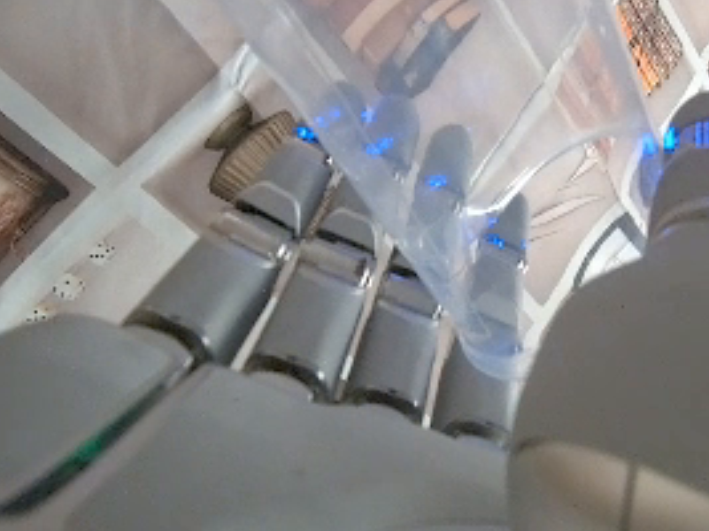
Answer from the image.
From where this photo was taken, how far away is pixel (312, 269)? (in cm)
Depth: 12.7 centimeters.
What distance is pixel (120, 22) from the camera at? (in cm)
It's about 42.0 centimeters away.
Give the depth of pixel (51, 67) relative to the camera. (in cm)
41.7 centimeters, roughly.
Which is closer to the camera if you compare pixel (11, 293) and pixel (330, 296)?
Pixel (330, 296) is closer to the camera.
